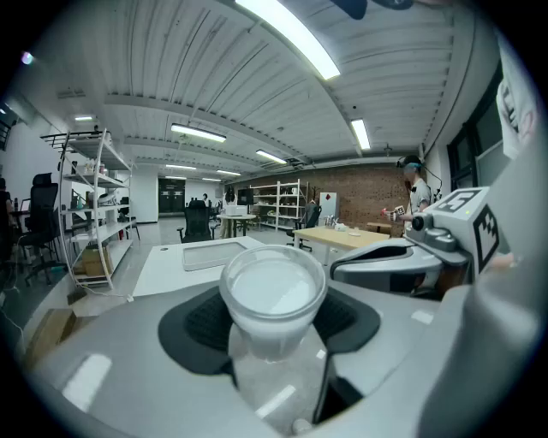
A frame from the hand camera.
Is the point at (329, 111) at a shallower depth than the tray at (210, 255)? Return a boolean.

false

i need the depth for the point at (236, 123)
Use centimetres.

179.4 centimetres

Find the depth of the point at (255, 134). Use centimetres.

207.7 centimetres

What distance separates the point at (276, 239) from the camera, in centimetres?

294.2 centimetres

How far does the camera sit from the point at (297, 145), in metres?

2.642 metres

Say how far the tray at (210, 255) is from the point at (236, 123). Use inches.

85.6 inches

